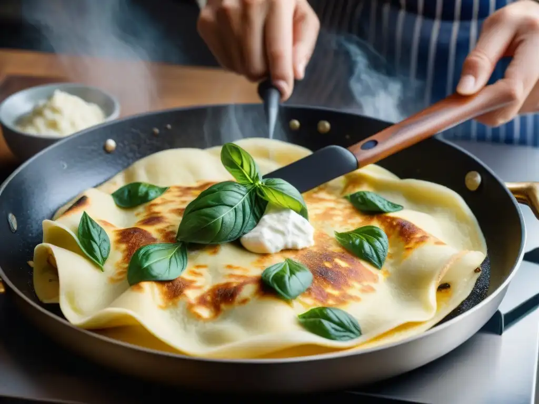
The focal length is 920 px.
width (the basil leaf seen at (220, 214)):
0.034 m.
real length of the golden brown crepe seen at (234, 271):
0.269 m.
